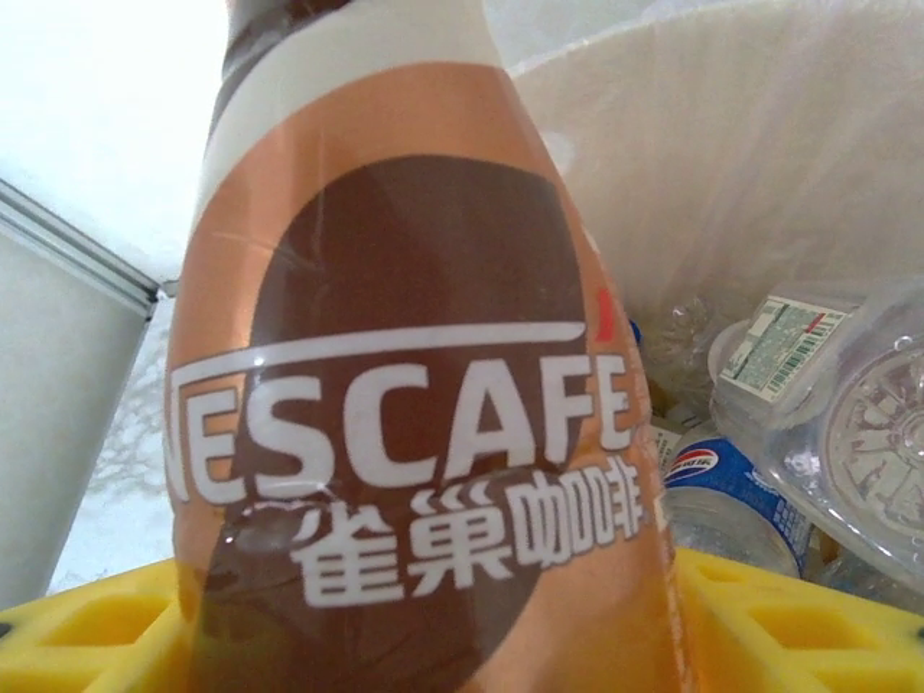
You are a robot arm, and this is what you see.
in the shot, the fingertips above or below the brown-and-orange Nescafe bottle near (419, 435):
below
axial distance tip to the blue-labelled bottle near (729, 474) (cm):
9
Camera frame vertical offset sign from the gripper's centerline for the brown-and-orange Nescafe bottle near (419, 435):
up
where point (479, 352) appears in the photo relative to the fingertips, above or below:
above
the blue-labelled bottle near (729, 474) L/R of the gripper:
right
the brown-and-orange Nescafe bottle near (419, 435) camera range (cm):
5
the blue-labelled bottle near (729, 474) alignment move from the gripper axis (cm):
9 right, then 5 down
